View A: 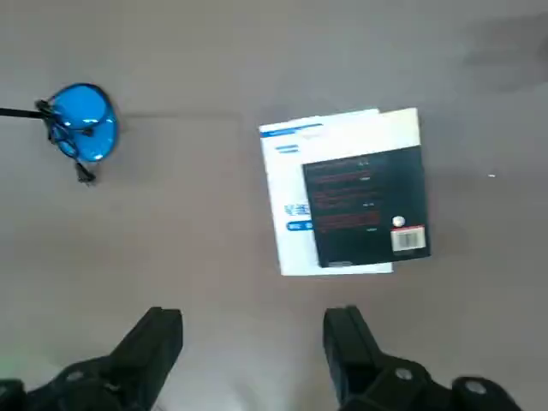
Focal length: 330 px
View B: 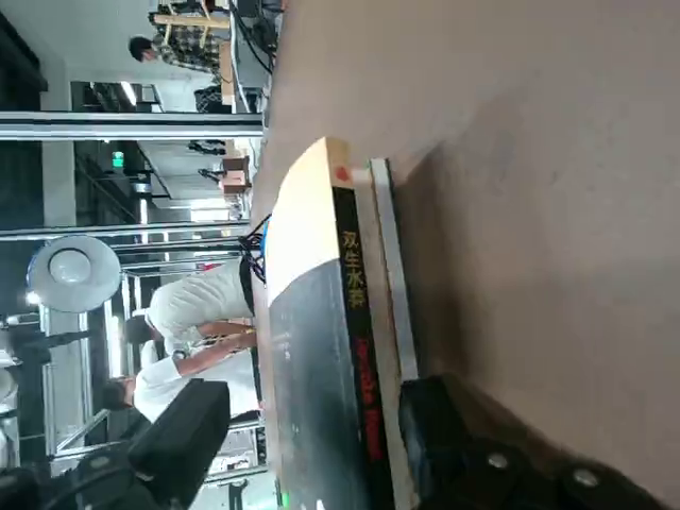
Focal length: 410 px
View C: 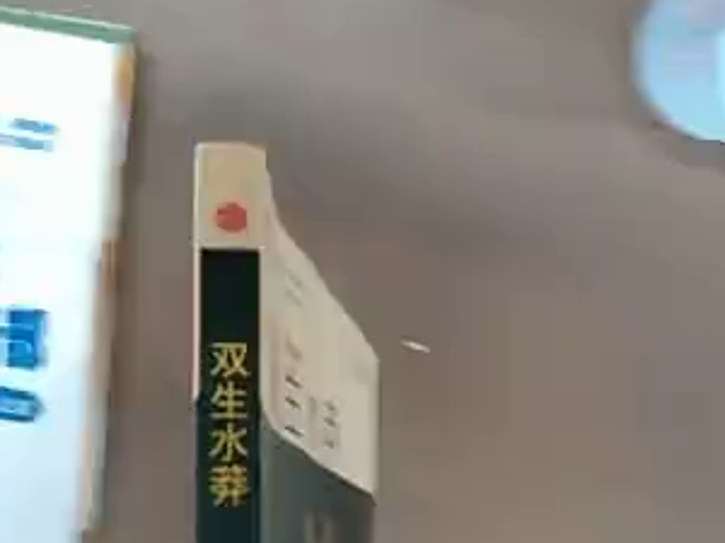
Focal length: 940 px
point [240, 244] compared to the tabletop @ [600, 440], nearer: point [240, 244]
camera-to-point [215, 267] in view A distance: 62 centimetres
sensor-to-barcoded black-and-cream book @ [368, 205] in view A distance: 47 centimetres
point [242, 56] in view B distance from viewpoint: 71 centimetres
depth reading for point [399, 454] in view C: 47 centimetres
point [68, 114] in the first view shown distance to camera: 60 centimetres
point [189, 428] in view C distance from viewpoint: 45 centimetres
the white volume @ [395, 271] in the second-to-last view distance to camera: 20 centimetres
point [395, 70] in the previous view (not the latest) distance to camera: 20 centimetres
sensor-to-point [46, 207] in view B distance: 505 centimetres
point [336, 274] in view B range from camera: 15 centimetres
